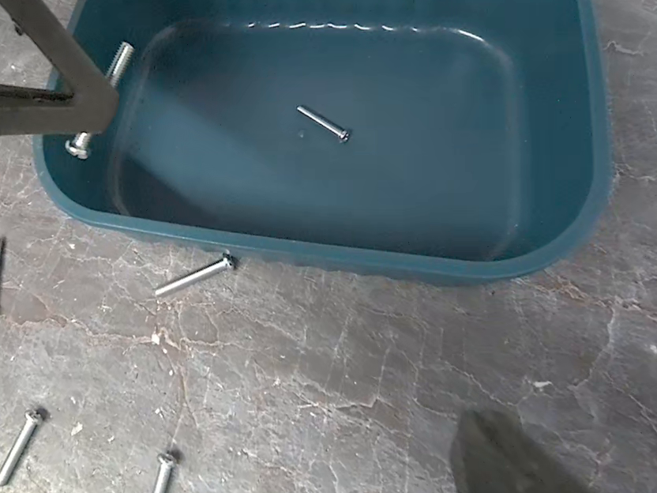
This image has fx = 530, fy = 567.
- At what distance from the camera does the spot at (373,350) appear? Report lengths in inches. A rough figure will do. Reply in plain English.
- That's 11in.
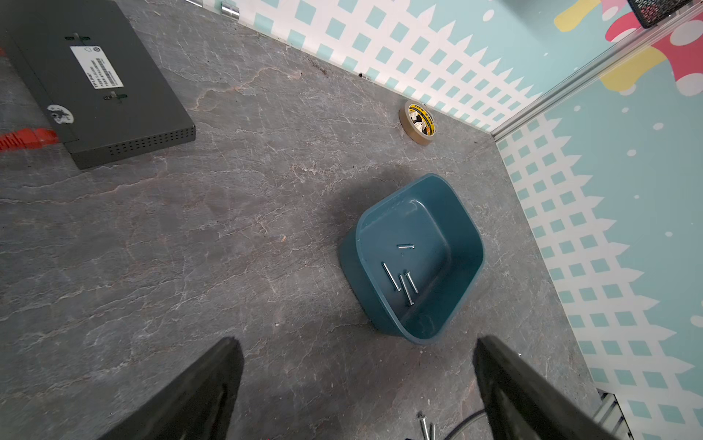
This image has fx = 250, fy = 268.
- At what distance from the camera does the spot at (292,261) appear? Report lengths in inches. A rough figure will do. Reply in plain English.
- That's 11in.
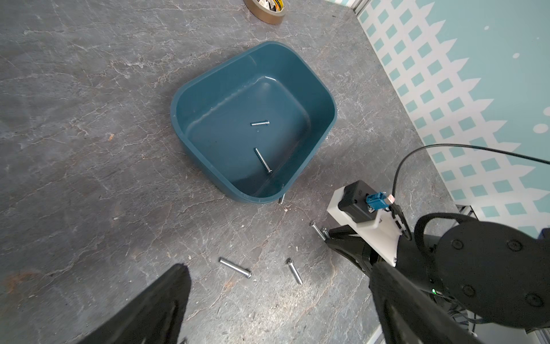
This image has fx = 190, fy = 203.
- At what distance from the camera does the spot at (361,103) appear? Report lengths in inches. A rough figure will do. Reply in plain English.
- That's 19in.
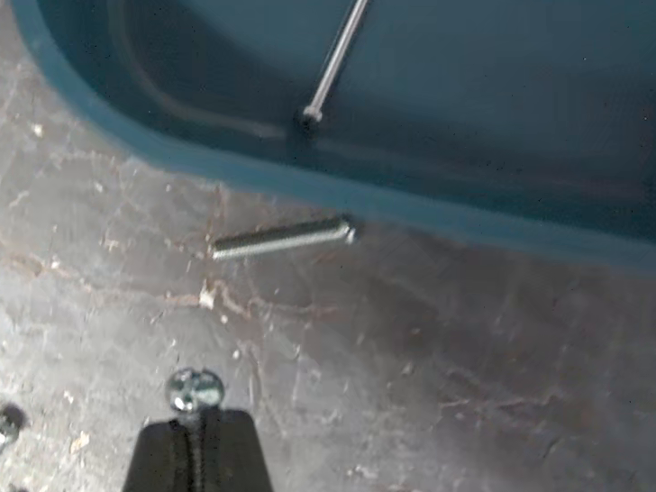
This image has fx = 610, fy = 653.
- At what distance from the camera does the spot at (520,190) appear? Report lengths in inches. A rough figure will do. Reply in plain English.
- That's 8in.
